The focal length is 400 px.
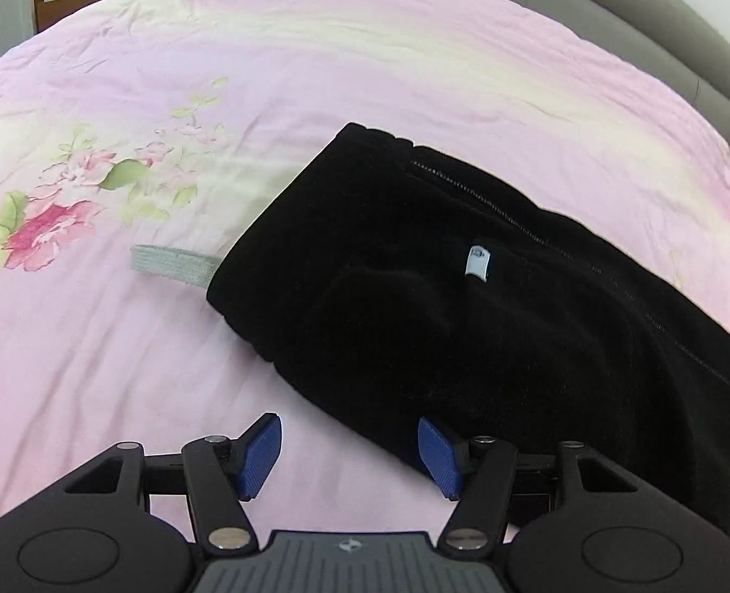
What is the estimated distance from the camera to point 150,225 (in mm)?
228

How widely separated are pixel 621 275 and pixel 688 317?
4.32 inches

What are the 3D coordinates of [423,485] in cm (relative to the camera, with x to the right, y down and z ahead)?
(2.9, 9.1, 17.9)

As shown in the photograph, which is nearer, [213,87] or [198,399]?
[198,399]

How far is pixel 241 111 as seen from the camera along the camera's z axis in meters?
0.33

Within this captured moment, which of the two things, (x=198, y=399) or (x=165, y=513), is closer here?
(x=165, y=513)

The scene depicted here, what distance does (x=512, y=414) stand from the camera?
181mm

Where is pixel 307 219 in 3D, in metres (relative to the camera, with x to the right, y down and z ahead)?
(-0.031, -0.043, 0.217)

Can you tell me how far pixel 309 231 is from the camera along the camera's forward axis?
0.21 meters

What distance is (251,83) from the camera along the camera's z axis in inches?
14.44

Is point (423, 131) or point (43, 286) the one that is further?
point (423, 131)

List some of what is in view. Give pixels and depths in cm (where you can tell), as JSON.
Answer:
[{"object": "grey padded headboard", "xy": [681, 40]}, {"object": "white cabinet", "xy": [9, 11]}, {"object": "pink floral bedsheet", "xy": [293, 74], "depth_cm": 40.3}]

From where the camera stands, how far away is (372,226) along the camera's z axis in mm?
226

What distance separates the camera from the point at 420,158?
0.858ft

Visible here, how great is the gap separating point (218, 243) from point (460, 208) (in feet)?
0.50

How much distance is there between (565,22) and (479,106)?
806 millimetres

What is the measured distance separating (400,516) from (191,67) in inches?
18.13

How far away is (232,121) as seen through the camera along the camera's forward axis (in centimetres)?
31.4
